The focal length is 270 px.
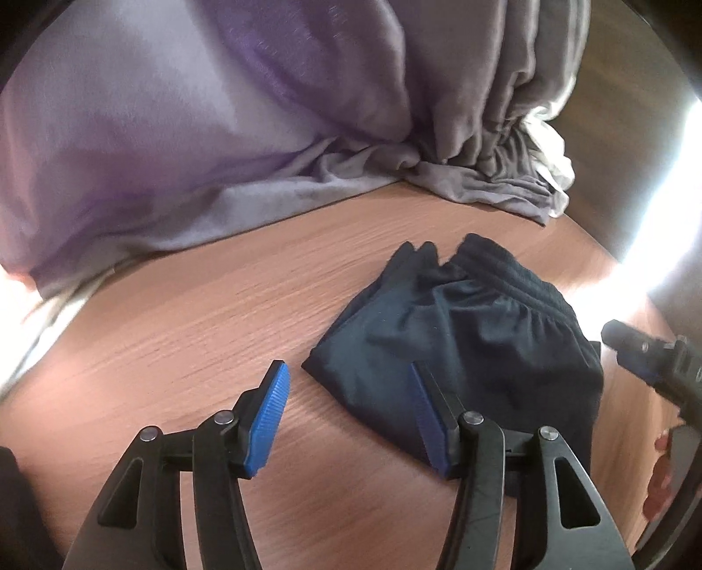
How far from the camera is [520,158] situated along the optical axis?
0.328 metres

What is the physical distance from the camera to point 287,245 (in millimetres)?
249

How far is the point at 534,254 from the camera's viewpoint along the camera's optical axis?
285mm

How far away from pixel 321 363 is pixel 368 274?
0.103 meters

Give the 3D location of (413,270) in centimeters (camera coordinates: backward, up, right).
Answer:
(-20.3, 1.8, 4.9)

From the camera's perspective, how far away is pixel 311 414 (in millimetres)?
150

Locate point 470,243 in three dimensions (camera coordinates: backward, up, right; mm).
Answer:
(-195, 40, 94)

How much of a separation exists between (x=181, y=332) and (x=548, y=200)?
50.2 cm

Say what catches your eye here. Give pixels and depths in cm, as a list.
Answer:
- dark navy pants (465,333): 16.6 cm
- wooden table (198,316): 18.9 cm
- large grey-purple curtain (198,110): 14.8 cm

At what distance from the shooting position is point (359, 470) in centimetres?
12.9

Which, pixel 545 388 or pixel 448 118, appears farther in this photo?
pixel 448 118

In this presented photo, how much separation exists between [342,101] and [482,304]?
0.248 meters

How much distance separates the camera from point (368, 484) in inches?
4.87

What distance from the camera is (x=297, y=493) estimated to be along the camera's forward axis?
4.63 inches

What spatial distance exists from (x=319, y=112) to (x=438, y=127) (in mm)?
144

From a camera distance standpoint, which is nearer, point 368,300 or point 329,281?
point 368,300

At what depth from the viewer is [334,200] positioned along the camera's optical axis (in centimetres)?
29.7

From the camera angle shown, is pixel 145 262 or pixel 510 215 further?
pixel 510 215
